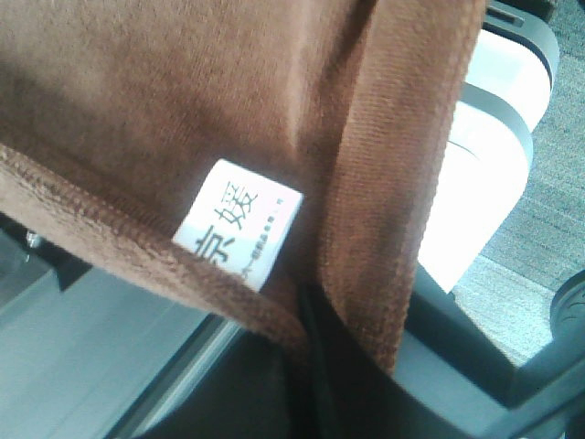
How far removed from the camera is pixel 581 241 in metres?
1.013

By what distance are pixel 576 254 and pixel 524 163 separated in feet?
2.654

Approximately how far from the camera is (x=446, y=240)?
44.5 centimetres

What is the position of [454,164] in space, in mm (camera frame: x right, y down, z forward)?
(136, -33, 386)

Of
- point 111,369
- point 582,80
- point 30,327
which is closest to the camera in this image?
point 30,327

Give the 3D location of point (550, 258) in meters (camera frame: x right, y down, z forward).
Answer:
(0.601, 0.127, 1.075)

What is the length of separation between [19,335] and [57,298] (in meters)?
0.027

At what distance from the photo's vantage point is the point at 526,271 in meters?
1.129

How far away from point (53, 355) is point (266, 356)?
0.879ft

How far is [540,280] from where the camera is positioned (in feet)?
3.700

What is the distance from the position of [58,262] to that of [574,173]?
96.9 cm

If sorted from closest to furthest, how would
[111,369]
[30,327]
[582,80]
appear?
[30,327] → [111,369] → [582,80]

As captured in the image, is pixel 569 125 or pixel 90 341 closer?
pixel 90 341

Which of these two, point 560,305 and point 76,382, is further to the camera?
point 560,305

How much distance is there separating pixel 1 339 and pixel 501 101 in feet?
1.280

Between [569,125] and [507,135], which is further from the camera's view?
[569,125]

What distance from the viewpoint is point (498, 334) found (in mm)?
1310

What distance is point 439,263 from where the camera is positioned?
1.553ft

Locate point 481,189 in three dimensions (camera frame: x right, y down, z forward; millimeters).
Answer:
(162, -12, 395)

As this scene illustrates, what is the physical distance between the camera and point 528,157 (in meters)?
0.381

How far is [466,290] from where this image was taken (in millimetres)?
1261

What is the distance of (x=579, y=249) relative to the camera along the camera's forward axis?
40.39 inches

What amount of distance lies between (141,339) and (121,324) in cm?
2.9
